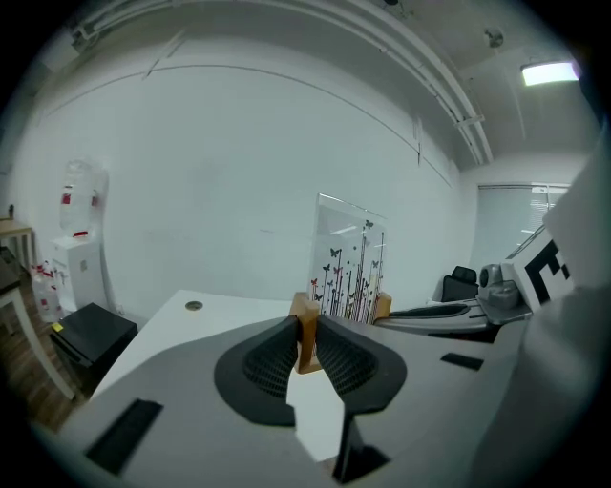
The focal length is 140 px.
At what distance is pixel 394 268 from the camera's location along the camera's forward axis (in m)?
1.13

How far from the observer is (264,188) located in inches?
28.82

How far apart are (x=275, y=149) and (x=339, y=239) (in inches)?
32.39

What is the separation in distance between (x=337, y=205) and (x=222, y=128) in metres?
0.92

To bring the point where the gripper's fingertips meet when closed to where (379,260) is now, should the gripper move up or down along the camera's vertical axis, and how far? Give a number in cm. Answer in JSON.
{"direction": "up", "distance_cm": 3.8}

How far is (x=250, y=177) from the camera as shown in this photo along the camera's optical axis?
27.55 inches

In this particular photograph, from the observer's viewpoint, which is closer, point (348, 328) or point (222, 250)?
point (348, 328)

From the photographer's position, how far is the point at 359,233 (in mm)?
121

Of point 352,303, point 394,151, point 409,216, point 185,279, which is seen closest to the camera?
point 352,303

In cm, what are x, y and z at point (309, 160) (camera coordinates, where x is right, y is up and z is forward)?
(2.3, 49.7, 77.9)

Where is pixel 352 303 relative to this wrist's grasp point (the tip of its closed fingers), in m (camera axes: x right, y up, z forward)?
(0.034, 0.000, 0.010)

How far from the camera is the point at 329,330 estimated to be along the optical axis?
0.278 feet

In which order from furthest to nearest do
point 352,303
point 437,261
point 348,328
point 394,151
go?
point 437,261 → point 394,151 → point 352,303 → point 348,328

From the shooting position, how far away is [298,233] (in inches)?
32.54

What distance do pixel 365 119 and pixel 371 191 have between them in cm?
57.9

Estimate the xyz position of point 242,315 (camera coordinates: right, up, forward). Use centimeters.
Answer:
(-23.5, -26.8, 48.2)

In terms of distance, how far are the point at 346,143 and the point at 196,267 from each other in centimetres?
119.3

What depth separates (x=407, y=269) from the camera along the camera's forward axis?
1.19 metres

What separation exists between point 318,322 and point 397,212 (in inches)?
49.14

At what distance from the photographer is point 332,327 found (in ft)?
0.28

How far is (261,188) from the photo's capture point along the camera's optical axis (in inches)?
28.56

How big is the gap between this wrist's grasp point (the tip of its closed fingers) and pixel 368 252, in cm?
6.9

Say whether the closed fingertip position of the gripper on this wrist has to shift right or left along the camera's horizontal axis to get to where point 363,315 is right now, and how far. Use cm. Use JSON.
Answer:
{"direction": "right", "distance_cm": 4.7}

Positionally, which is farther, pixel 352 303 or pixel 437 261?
pixel 437 261

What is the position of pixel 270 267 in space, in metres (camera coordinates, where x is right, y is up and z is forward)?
(-0.202, -0.131, 0.804)

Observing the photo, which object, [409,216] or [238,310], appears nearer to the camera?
[238,310]

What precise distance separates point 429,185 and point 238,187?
1.73 meters
